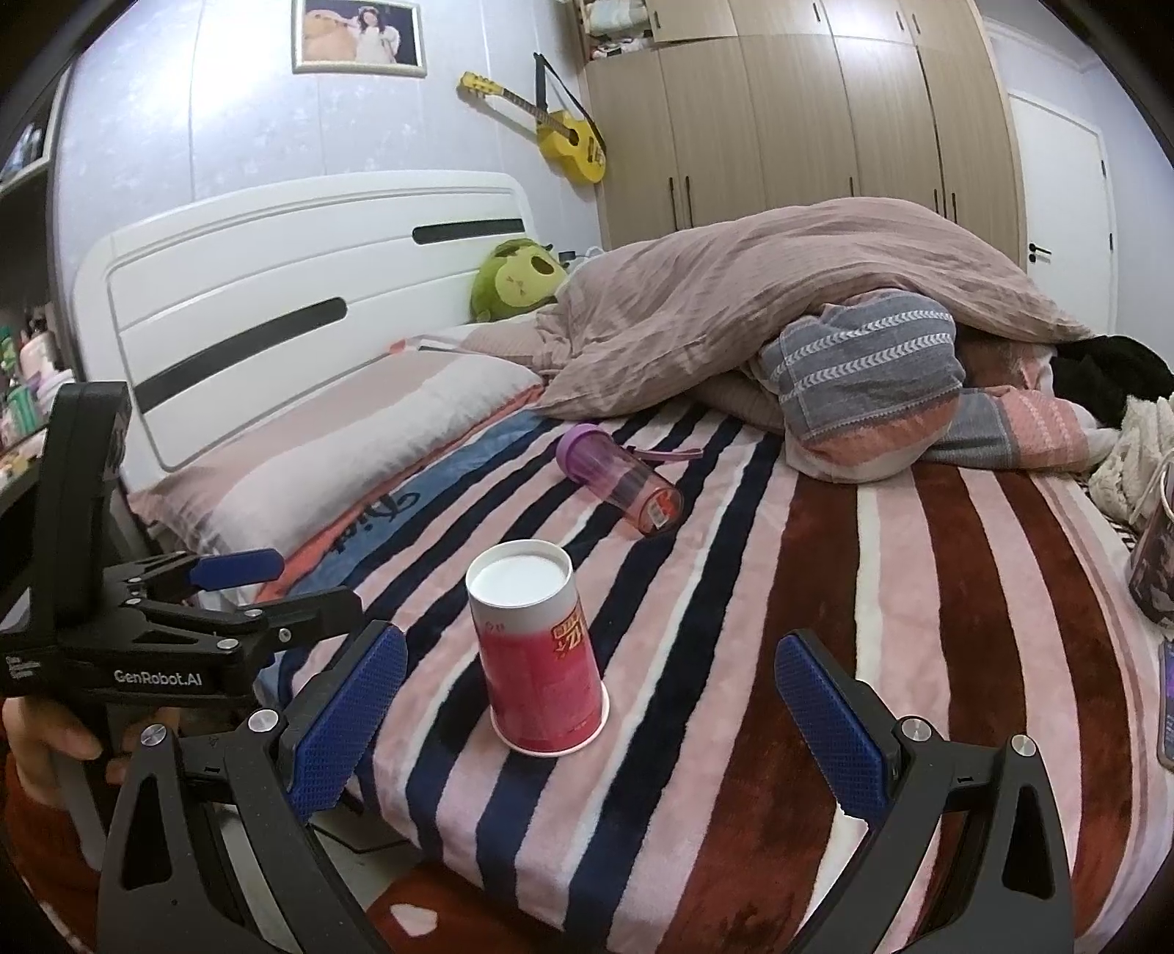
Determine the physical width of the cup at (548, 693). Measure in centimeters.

5.9cm

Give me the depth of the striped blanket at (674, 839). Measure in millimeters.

199mm

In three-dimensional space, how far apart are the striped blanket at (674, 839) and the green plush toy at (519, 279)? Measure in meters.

1.308m

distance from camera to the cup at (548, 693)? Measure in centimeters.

23.3cm

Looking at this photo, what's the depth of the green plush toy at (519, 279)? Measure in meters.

1.184m

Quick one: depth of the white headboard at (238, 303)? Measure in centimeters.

63.9cm

